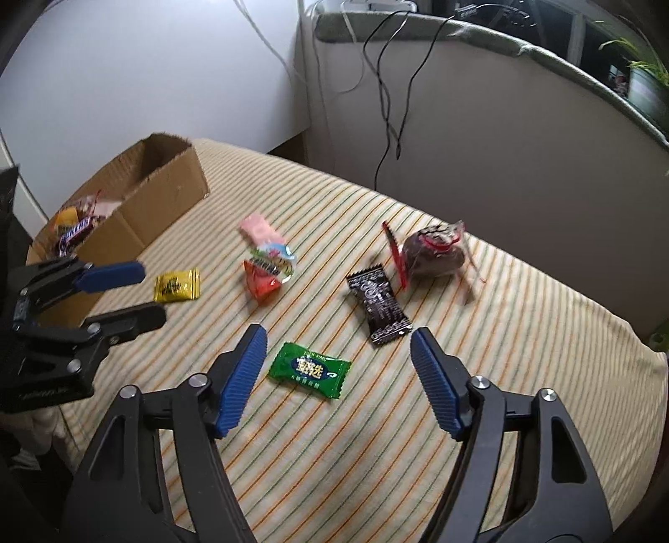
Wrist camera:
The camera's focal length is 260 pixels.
Could you tell me how far apart the spot at column 526, row 175 and the spot at column 431, row 113 really are in centimetres? Return JSON.
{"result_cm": 22}
Distance of the spot at column 431, row 113 from the lens in centimetres? Return JSON.
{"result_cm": 41}
Straight-line distance, the spot at column 182, row 369 to the spot at column 332, row 171 in centimetres? Return JSON.
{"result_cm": 64}
How far into the scene is the spot at column 332, row 171, counting from the camera in centimetres? Return JSON.
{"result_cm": 68}
Compare the depth of the spot at column 182, row 369 and the spot at column 215, row 178. Which is farther? Return JSON.
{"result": "spot at column 215, row 178"}
